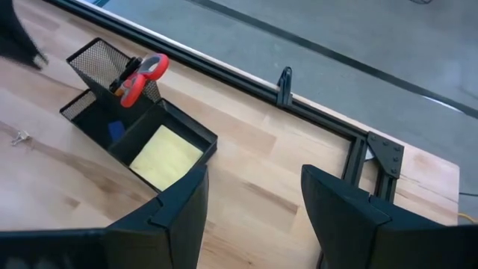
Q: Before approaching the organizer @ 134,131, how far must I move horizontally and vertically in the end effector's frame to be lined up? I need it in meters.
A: It's 0.159 m to the left and 0.063 m down.
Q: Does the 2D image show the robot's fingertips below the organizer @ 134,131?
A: Yep.
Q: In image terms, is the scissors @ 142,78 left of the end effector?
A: Yep
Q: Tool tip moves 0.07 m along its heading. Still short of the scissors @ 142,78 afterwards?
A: Yep
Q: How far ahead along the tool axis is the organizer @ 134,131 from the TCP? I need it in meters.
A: It's 0.231 m.
